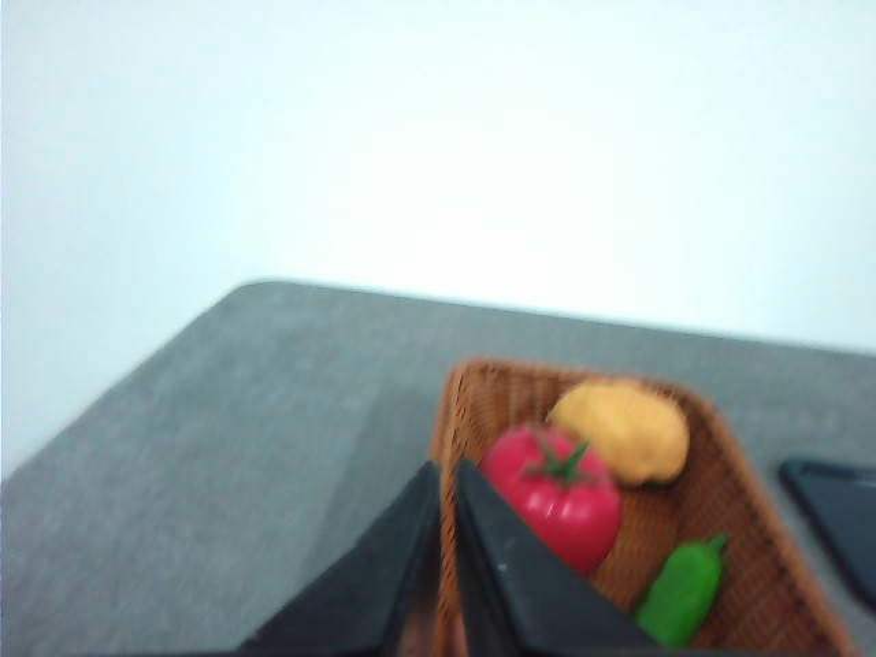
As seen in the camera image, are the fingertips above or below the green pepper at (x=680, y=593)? above
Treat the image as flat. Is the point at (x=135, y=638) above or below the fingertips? below
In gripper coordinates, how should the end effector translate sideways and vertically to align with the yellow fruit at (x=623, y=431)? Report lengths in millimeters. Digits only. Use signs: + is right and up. +115, -138
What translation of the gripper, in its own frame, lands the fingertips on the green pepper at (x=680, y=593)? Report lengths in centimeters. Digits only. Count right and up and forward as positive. +11.6, -16.4, +14.3
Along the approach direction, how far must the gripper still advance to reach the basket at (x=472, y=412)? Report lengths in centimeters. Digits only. 30.2
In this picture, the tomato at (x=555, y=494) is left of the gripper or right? right
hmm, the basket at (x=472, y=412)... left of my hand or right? right
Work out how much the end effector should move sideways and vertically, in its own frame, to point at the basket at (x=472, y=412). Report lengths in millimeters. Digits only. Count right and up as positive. +17, -147
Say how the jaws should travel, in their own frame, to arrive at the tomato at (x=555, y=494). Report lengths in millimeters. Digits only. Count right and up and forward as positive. +54, -122, +167
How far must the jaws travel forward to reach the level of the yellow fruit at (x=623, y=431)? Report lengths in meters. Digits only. 0.259
